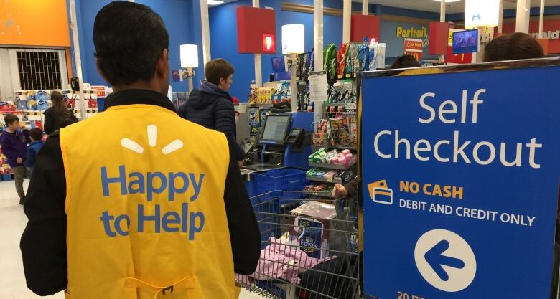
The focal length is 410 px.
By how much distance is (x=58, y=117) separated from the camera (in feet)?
19.8

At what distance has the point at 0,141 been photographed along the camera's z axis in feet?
24.1

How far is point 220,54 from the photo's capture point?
583 inches

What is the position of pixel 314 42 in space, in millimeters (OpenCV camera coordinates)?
(451, -1386, 5285)

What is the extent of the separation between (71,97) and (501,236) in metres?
10.4

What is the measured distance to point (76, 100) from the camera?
9.77 m

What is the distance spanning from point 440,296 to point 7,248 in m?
4.84

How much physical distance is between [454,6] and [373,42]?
51.6ft

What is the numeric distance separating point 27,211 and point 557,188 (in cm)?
129

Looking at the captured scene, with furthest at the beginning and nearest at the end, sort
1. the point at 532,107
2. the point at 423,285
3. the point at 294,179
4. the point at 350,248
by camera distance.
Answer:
the point at 294,179, the point at 350,248, the point at 423,285, the point at 532,107

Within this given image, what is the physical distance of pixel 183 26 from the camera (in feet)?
46.2

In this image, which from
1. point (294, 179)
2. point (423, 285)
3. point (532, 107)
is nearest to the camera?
point (532, 107)

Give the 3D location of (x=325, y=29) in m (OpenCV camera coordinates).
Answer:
(1.72, -4.55, 15.40)

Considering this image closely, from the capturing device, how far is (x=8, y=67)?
11.0m

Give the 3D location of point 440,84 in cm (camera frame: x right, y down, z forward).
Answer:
(43, -17, 108)

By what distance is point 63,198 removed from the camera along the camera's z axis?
3.43 ft

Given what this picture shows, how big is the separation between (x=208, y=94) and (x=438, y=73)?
2.96 m

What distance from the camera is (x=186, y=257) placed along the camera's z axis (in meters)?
1.10

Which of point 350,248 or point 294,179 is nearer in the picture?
point 350,248

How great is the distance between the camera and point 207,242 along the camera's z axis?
115cm

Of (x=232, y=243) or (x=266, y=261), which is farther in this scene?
(x=266, y=261)

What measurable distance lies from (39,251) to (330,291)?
1471 mm
